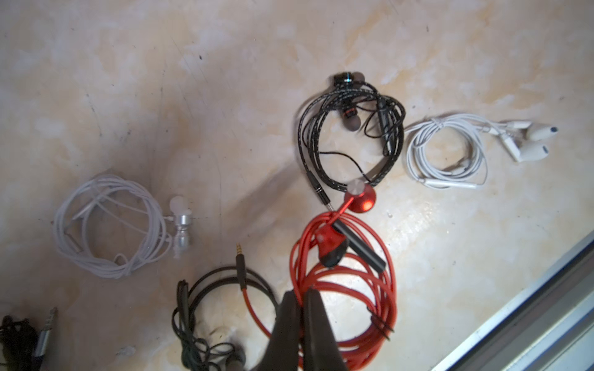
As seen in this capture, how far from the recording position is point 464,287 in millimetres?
163

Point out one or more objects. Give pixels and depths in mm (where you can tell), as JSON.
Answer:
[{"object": "red wired earphones", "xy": [328, 240]}, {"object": "aluminium rail", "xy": [530, 321], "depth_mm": 169}]

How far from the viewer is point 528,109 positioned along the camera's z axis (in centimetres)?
16.7

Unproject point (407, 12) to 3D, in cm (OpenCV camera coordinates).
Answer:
(8.8, -13.1, 17.0)

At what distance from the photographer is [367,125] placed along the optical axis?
0.17m

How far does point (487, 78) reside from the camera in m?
0.17

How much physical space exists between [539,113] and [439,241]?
4.95 inches

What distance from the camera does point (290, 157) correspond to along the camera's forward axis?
168 mm

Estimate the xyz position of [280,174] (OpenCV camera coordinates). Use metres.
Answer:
(-0.016, -0.007, 0.168)

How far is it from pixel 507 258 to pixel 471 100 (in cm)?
12.0

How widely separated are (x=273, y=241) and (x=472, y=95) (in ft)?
0.64

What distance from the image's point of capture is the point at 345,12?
6.73 inches

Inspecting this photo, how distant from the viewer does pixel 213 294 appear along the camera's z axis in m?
0.17

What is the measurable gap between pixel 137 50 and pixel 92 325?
21.2 centimetres

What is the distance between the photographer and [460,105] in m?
0.17
